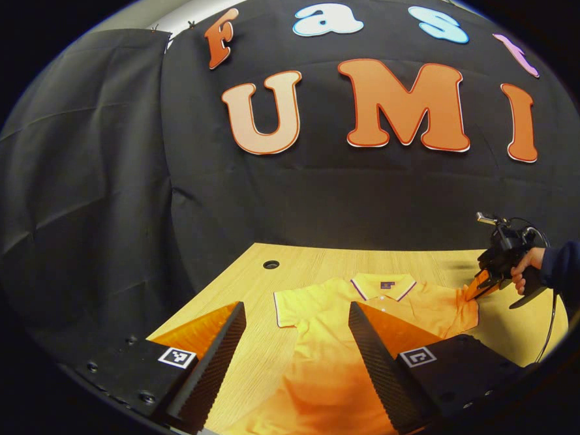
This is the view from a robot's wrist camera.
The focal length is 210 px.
> Can you tell how far point (130, 288) is from the camera, in centimetres? Return JSON.
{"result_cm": 63.8}
> Find the depth of point (282, 304). (in centimetres) Return JSON.
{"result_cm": 51.0}
> Given 42 centimeters, is point (246, 263) nearer the camera than that? Return JSON.
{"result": false}
> What depth would a depth sensor at the camera report for point (399, 241), in centimetres? Return JSON.
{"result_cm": 68.0}
> Guess how far point (139, 276) is from the lens. (in centimetres) Return JSON.
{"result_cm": 69.0}
> How far into the scene is point (370, 203), counting from the camera, in centimetres? Return JSON.
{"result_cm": 66.3}
> Checking: how far is point (376, 209) from my camera right now, in centimetres? Return JSON.
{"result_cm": 66.5}
